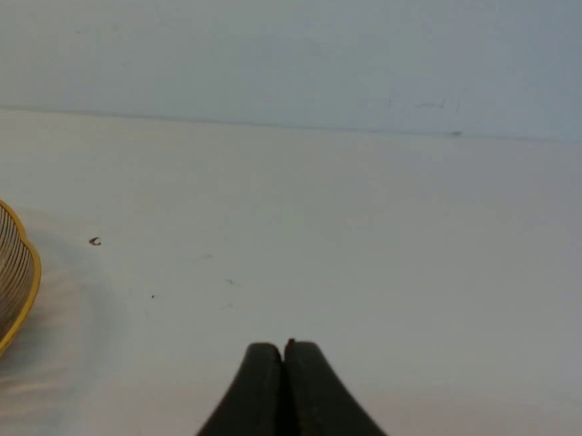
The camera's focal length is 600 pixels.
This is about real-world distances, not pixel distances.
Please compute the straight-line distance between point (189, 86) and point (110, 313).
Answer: ~267 millimeters
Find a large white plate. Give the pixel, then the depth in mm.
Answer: I can't see the large white plate here.
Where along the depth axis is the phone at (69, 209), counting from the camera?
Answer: I don't see any phone in this image.
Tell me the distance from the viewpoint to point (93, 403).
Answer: ~310 millimeters
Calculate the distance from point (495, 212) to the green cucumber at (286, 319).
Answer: I don't see a green cucumber.
